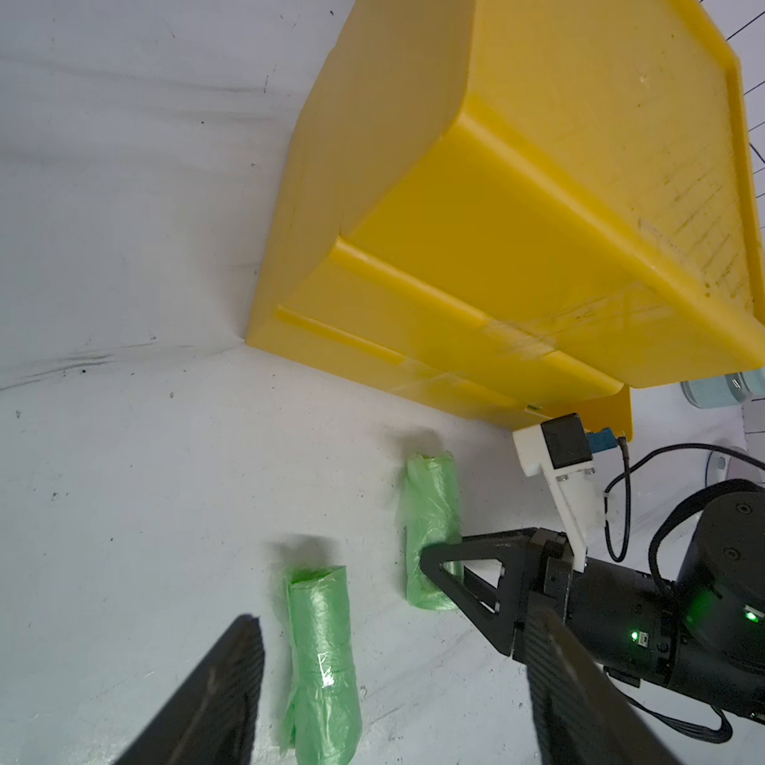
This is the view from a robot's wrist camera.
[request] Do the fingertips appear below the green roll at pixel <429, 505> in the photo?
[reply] Yes.
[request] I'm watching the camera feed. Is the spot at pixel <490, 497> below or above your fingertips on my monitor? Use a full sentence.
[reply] In the frame, the spot at pixel <490, 497> is above the fingertips.
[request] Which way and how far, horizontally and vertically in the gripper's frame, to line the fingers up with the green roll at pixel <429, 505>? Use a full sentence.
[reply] In the end effector's frame, pointing the fingers straight at the green roll at pixel <429, 505> calls for a shift of 3.4 cm to the right and 13.2 cm down.
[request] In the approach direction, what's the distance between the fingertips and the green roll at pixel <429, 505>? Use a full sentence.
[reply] Along where the gripper points, the separation between its tips and the green roll at pixel <429, 505> is 18.4 cm.
